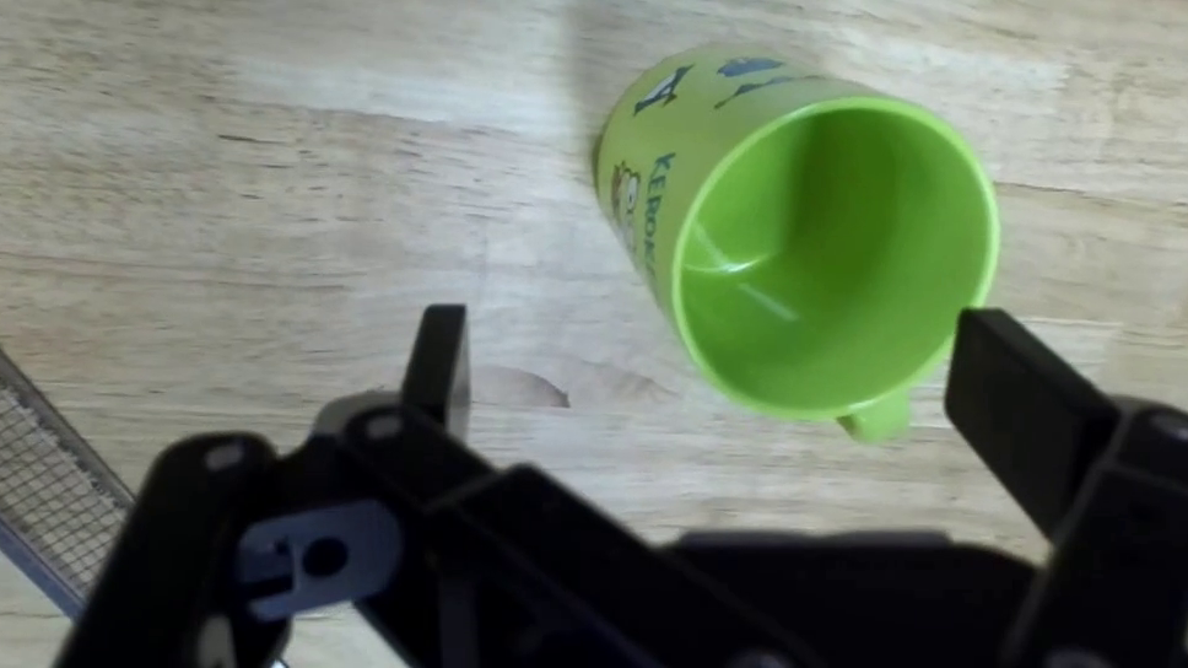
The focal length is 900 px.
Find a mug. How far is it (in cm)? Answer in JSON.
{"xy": [794, 197], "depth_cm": 31.0}
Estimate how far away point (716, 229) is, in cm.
31.2
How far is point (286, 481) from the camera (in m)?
0.113
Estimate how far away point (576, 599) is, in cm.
8.0
